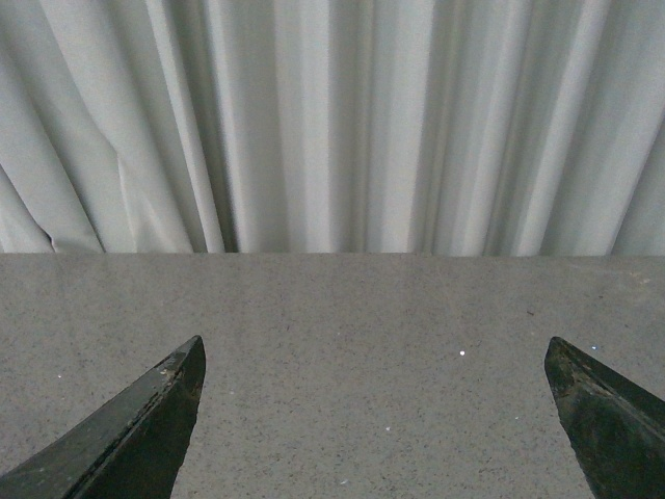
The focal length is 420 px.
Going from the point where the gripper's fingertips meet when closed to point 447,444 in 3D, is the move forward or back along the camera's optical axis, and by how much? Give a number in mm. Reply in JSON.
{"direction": "forward", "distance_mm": 288}

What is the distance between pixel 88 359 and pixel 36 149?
33.7 centimetres

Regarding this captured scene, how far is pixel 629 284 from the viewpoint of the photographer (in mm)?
612

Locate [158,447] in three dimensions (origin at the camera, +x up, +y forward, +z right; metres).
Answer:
(-0.036, 0.077, -0.033)

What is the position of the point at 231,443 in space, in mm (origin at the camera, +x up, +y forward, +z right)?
(-179, 391, -97)

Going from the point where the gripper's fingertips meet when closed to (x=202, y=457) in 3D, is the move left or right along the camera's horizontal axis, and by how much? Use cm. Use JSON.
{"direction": "left", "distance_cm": 12.9}

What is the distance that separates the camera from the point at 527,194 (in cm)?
65.8

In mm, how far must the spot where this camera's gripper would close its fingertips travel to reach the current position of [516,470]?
352

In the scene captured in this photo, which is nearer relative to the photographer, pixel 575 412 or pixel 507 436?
pixel 575 412

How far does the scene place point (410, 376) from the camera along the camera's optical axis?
0.460 meters

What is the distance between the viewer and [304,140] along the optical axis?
0.630 m

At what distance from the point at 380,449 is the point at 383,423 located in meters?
0.029

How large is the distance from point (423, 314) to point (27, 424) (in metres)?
0.461

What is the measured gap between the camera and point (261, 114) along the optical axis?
0.614 meters

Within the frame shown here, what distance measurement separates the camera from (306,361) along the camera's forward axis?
0.483 meters

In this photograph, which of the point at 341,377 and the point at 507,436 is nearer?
the point at 507,436

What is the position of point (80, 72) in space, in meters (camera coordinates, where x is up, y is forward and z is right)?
(0.236, 0.529, -0.326)

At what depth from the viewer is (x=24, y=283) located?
0.623 meters

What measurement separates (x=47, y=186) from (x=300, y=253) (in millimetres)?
413

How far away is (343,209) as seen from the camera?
0.692 m

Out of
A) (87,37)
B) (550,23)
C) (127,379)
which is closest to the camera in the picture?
(127,379)

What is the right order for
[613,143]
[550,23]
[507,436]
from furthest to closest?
[613,143] > [550,23] > [507,436]

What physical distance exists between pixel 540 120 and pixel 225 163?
1.576 feet

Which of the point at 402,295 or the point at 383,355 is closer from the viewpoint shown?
the point at 383,355

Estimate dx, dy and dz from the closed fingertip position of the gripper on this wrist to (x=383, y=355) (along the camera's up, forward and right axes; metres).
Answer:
(-0.097, 0.390, 0.052)

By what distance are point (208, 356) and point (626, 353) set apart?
0.498 m

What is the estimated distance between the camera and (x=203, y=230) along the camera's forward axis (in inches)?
27.94
